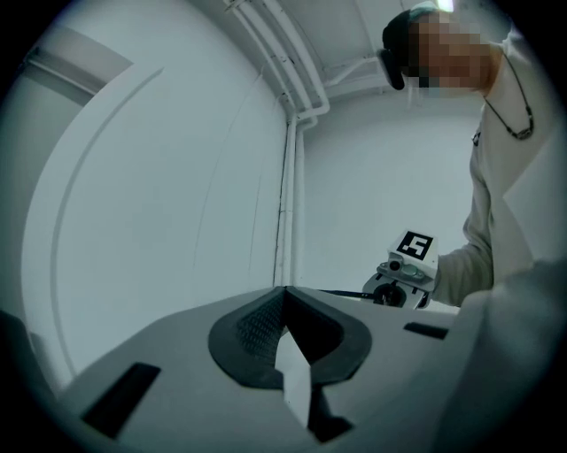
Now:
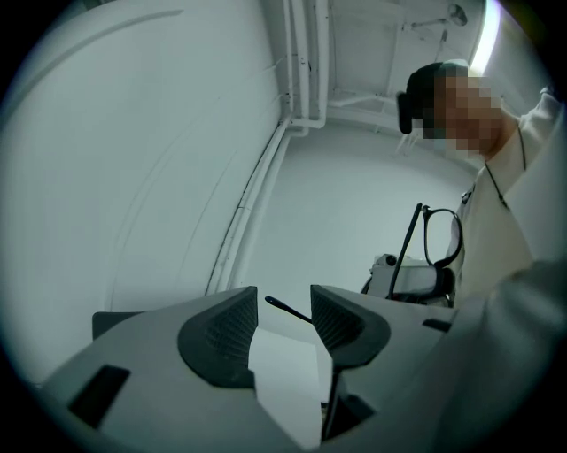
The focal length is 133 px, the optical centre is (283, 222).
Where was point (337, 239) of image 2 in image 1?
[381, 214]
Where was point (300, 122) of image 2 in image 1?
[306, 114]
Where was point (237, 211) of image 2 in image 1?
[281, 216]
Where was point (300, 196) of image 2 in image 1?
[333, 184]
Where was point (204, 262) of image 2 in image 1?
[265, 267]
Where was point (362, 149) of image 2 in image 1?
[376, 116]
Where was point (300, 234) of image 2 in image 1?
[344, 220]
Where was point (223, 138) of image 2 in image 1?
[248, 157]
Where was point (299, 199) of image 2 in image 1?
[332, 187]
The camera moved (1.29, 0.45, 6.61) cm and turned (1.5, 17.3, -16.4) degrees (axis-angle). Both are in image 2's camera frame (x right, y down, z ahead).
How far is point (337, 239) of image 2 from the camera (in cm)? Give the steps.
Match in image 1: (381, 214)
Lens distortion: too large to triangulate
Estimated depth ≈ 97.2 cm
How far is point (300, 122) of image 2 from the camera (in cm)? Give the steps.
Match in image 1: (306, 114)
Lens distortion: too large to triangulate
Estimated depth ≈ 133.0 cm
